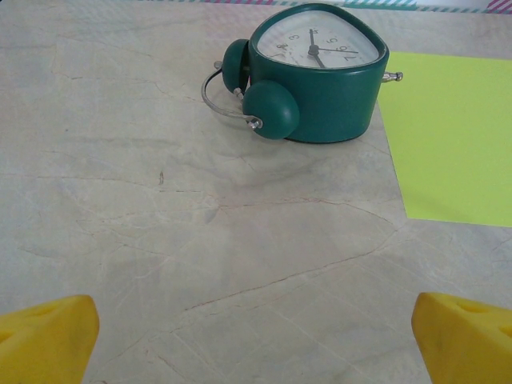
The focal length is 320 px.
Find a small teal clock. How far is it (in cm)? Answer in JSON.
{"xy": [314, 62], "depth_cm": 18.7}
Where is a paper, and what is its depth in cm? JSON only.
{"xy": [446, 116], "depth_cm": 23.9}
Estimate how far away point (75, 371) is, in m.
0.084
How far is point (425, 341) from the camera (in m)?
0.089
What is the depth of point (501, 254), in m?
0.165
